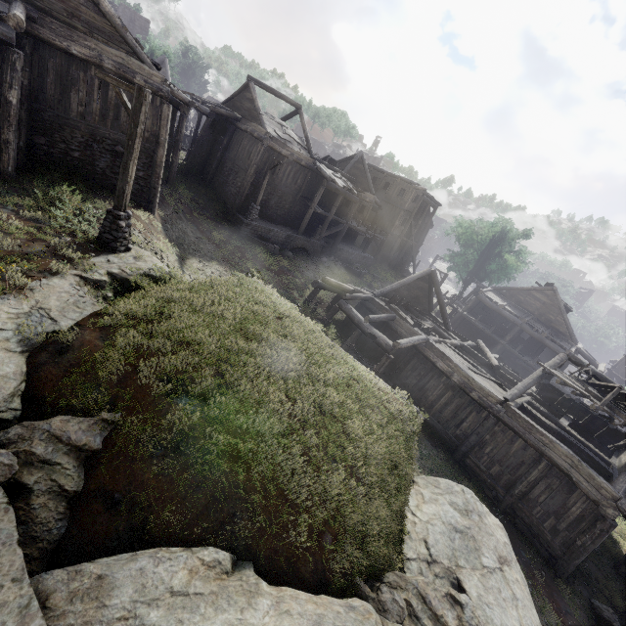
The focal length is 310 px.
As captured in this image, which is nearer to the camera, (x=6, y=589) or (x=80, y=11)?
(x=6, y=589)

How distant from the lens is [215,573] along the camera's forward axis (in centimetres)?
461

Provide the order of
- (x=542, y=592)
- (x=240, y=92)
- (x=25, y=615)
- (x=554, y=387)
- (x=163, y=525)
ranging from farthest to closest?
(x=240, y=92), (x=554, y=387), (x=542, y=592), (x=163, y=525), (x=25, y=615)

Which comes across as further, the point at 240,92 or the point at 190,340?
the point at 240,92

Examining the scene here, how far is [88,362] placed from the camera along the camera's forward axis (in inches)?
252

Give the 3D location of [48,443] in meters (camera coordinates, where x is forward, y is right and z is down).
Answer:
(5.05, -4.27, 2.11)

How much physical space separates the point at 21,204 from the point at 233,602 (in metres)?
12.4

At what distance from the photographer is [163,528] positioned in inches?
199

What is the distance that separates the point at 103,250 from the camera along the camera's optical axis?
9922 mm

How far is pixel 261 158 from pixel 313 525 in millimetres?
23353

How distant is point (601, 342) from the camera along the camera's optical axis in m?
64.4

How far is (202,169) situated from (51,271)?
23.1m

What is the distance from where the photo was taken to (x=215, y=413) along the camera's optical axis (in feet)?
20.5

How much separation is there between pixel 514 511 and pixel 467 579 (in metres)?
6.63

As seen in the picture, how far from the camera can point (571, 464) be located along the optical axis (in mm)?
12273

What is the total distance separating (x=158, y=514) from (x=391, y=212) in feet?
120

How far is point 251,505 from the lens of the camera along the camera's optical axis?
5.51 metres

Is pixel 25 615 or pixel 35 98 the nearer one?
pixel 25 615

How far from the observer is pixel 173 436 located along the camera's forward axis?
5.82 meters

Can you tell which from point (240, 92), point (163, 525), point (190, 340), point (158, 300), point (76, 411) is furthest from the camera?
point (240, 92)

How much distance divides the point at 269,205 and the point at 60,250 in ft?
62.9

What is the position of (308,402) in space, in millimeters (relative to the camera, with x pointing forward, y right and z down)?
(7500, -105, 2145)

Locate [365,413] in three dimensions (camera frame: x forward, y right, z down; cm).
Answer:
(834, 139, 267)
